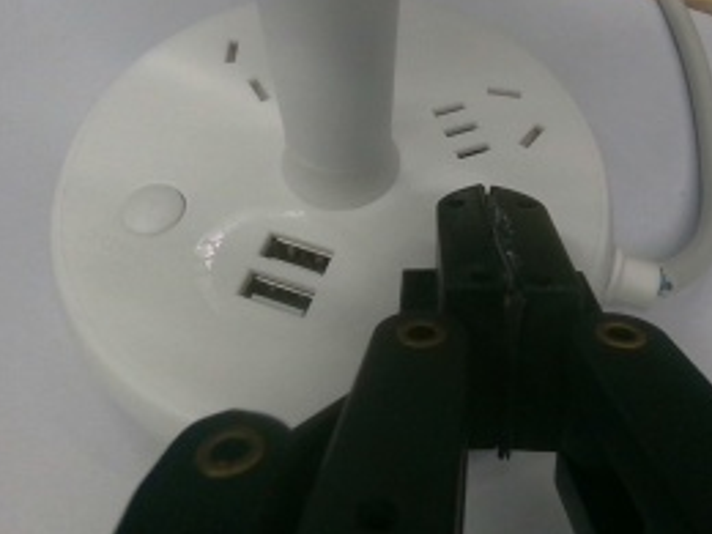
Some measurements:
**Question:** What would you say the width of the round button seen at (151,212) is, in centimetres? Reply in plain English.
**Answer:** The real width of the round button seen at (151,212) is roughly 1.2 cm.

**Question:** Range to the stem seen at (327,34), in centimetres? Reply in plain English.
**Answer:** In camera coordinates, the stem seen at (327,34) has a depth of 8.6 cm.

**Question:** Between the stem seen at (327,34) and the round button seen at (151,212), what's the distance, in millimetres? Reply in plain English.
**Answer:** Straight-line distance, the stem seen at (327,34) to the round button seen at (151,212): 56 mm.

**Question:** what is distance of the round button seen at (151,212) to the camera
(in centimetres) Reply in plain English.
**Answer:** The z-distance from the camera to the round button seen at (151,212) is 11.7 cm.

